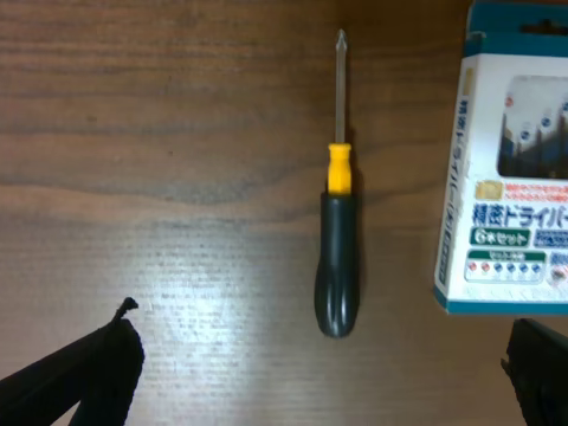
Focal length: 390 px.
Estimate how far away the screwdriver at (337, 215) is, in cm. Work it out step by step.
Actual span ≈ 14.5 cm
Opposite edges: (337, 43), (337, 337)
Apparent span = 337 - 43 = 294 px
Distance = focal length · actual span / apparent span = 390 · 14.5 / 294 = 19.2 cm
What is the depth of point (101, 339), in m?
0.081
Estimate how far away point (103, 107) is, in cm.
18.2
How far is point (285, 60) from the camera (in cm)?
18.0
